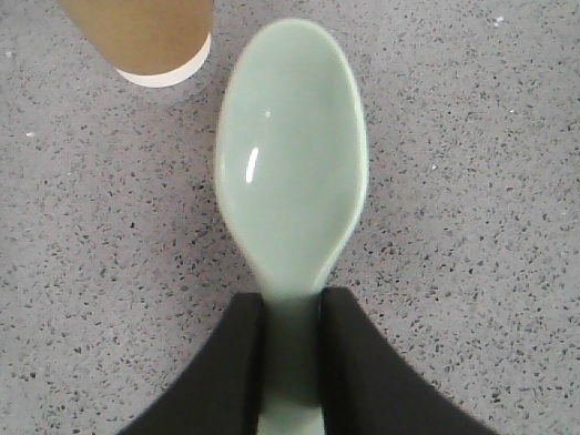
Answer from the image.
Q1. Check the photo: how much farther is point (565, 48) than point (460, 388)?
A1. From the viewpoint, point (565, 48) is farther than point (460, 388) by approximately 5 cm.

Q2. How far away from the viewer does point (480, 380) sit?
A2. In camera coordinates, point (480, 380) has a depth of 25 cm.

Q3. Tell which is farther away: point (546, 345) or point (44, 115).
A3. Of point (546, 345) and point (44, 115), the more remote from the camera is point (44, 115).

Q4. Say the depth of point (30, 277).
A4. The distance from the camera to point (30, 277) is 27 cm.

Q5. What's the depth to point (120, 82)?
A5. In this image, the depth of point (120, 82) is roughly 30 cm.

